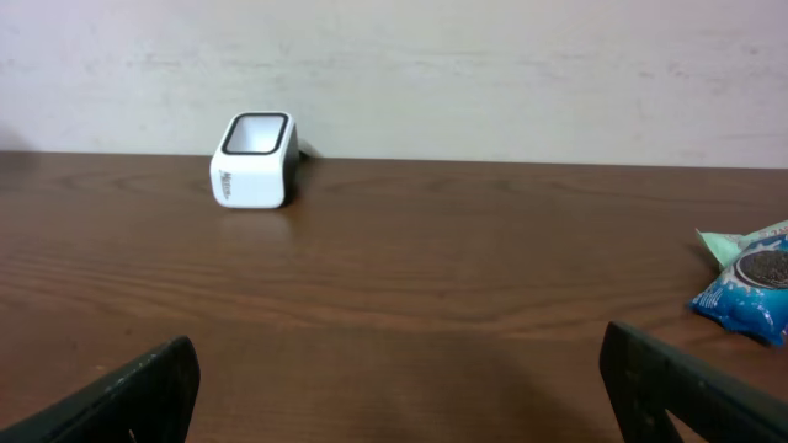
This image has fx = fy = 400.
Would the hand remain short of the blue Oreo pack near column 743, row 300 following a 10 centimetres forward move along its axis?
Yep.
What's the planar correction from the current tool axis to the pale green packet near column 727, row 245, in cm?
31.6 centimetres right / 10.6 centimetres down.
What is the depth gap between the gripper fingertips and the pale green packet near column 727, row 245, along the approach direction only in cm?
Roughly 26.0 centimetres.
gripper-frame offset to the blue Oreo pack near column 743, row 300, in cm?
27.5 centimetres right / 11.6 centimetres down / 18.6 centimetres forward.
